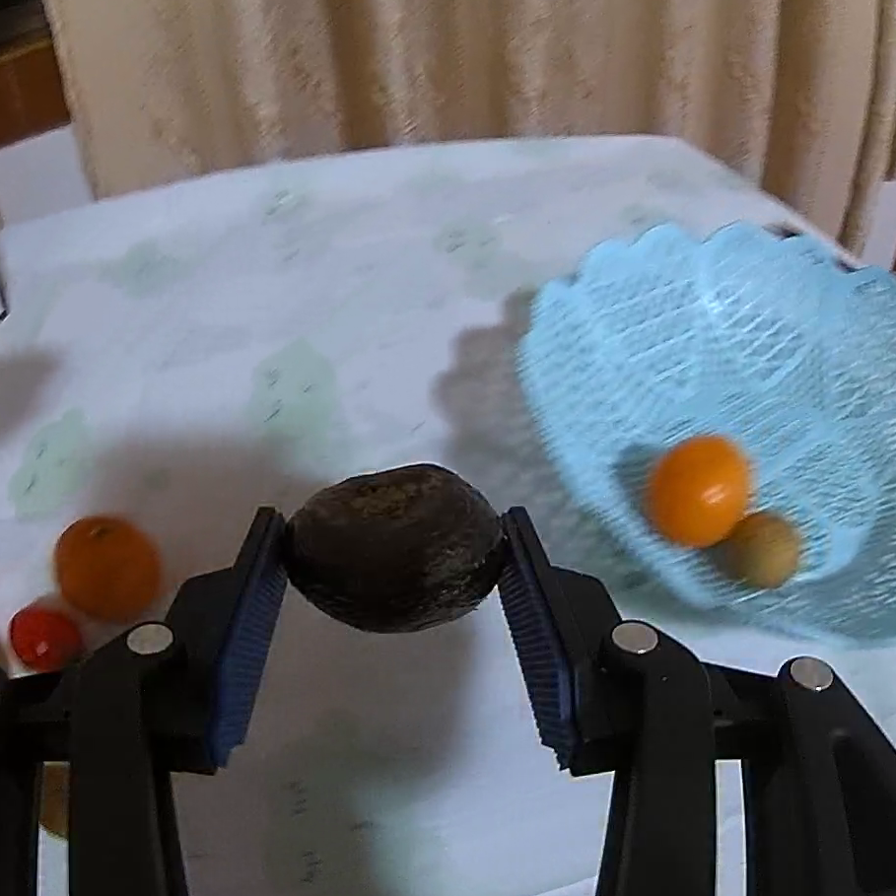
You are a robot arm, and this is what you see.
To pick up the dark fruit at x=401, y=547, how wide is it across?
[A] 81 mm
[B] 40 mm
[C] 162 mm
[D] 20 mm
Answer: B
When you look at this photo, can you tell me which of the two, the dark fruit at x=401, y=547 or the light blue lattice basket, is positioned farther away from the camera that took it?
[A] the light blue lattice basket
[B] the dark fruit
Answer: A
